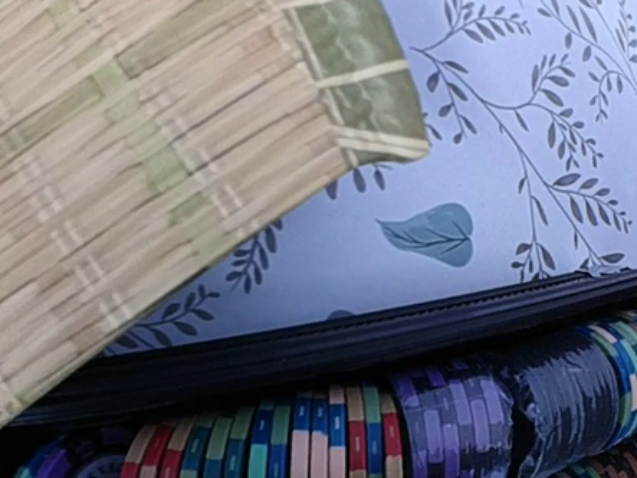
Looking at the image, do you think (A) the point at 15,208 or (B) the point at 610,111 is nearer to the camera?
(A) the point at 15,208

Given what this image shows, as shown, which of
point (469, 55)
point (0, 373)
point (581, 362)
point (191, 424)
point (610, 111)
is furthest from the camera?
point (610, 111)

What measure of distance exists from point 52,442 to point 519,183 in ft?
0.482

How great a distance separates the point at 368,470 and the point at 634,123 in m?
0.174

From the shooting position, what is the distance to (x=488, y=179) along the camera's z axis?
5.67 inches

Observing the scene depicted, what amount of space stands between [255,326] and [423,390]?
0.045 meters

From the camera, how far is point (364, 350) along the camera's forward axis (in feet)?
0.316

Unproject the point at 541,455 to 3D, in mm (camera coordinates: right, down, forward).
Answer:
(54, 50, 101)

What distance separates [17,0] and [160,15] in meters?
0.036

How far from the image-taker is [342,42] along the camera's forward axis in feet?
0.273

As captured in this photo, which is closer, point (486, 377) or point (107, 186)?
point (107, 186)

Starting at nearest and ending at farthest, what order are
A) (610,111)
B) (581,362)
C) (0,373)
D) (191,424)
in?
(0,373) < (191,424) < (581,362) < (610,111)

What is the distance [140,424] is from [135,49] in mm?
74

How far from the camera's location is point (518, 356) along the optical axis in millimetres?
112

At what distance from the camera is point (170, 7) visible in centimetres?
8.4

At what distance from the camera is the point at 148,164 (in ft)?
0.264

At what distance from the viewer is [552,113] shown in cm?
15.4

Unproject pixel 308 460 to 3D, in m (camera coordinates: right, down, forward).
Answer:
(-0.002, 0.042, 0.086)

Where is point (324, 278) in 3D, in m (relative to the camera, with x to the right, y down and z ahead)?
(0.001, 0.010, 0.127)

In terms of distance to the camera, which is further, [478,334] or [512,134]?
[512,134]

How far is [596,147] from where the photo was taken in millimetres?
162

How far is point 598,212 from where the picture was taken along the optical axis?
0.532ft

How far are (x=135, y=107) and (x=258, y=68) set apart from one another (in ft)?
0.075
